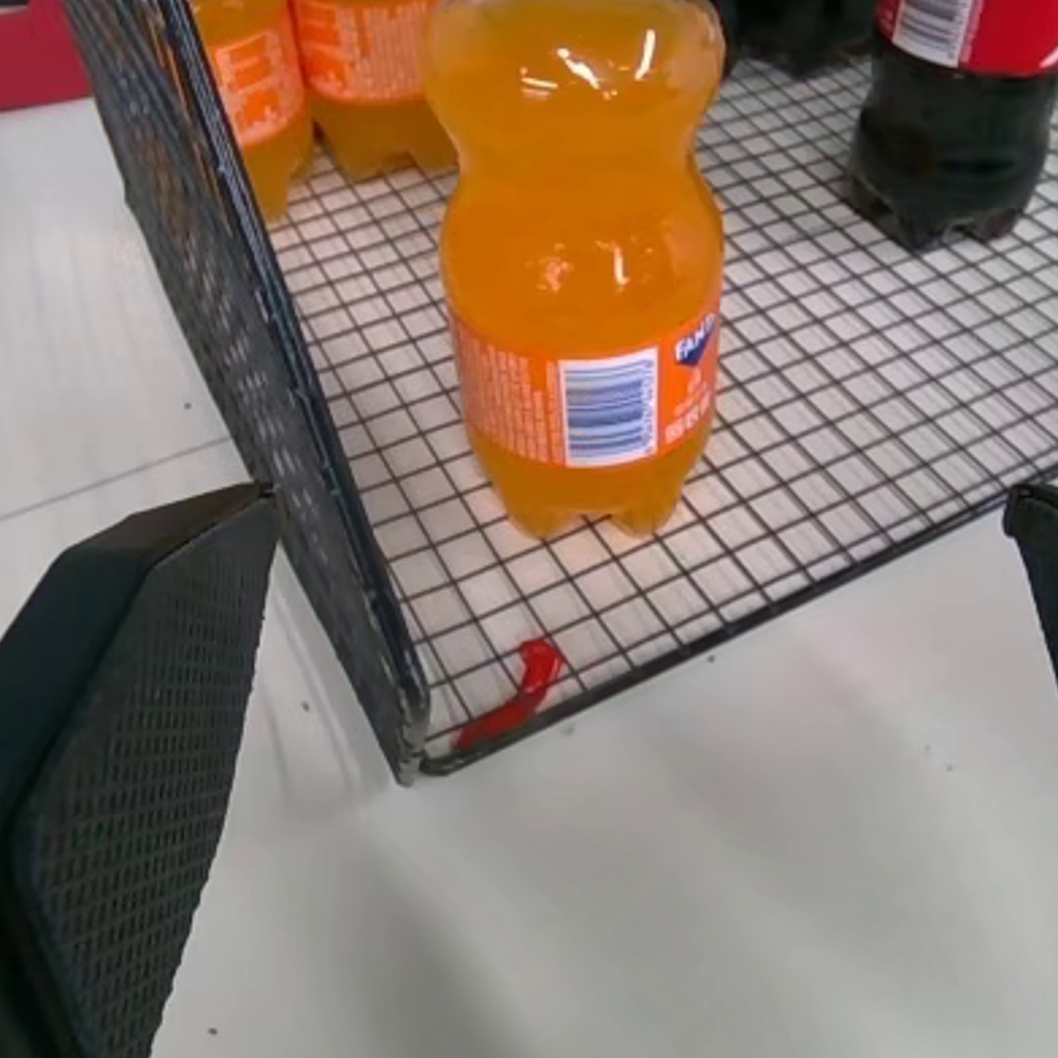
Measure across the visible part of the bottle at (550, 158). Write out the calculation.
Actual size ≈ 4.7 cm
Endpoints: (461, 158), (694, 158)
Size in pixels = 694 - 461 = 233 px
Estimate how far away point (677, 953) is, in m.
0.20
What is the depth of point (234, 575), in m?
0.09
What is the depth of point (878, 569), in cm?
26.5
